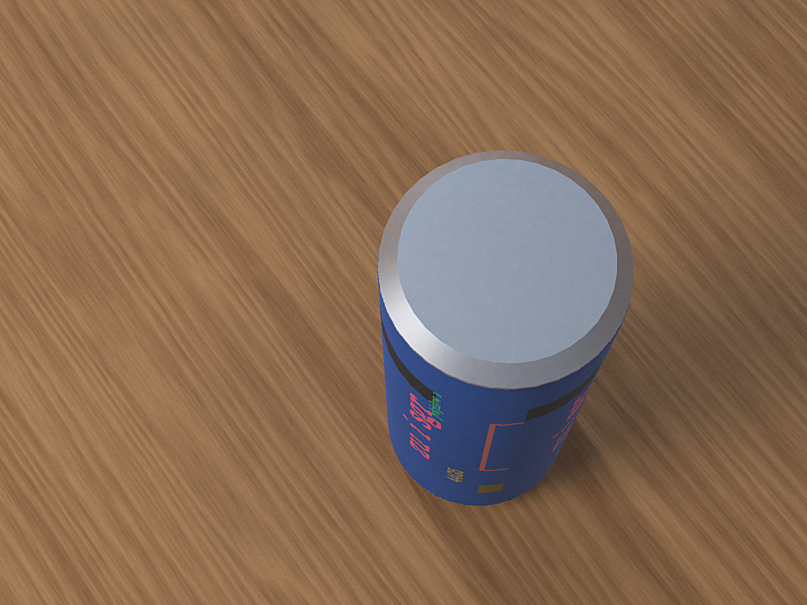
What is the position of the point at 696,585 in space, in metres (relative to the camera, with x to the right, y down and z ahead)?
(0.085, 0.082, 0.366)

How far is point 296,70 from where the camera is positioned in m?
0.42

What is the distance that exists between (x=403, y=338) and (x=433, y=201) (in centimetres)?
2.9

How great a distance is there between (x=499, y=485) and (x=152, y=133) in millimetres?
169

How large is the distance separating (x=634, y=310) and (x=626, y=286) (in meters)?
0.14

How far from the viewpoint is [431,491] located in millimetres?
368

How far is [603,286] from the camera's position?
25.5cm

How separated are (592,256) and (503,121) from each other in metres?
0.17

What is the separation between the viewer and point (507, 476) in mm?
334

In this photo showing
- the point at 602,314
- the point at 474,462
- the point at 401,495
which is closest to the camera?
the point at 602,314

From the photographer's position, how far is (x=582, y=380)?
0.27 meters

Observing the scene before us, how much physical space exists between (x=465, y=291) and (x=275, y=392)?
0.14m

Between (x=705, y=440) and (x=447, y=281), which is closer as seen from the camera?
(x=447, y=281)

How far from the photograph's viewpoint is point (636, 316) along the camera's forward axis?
39.5 cm

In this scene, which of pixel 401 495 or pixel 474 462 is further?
pixel 401 495

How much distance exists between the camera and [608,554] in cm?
37.0

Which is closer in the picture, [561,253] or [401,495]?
[561,253]

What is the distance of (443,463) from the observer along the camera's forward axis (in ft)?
1.08

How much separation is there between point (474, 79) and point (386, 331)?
0.568 feet

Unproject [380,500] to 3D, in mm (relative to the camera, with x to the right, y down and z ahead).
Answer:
(-7, 59, 375)

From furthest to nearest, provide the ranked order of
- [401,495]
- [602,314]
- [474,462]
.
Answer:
[401,495] > [474,462] > [602,314]

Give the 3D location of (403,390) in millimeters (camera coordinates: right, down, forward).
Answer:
(0, 20, 293)

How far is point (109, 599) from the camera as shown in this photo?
366mm
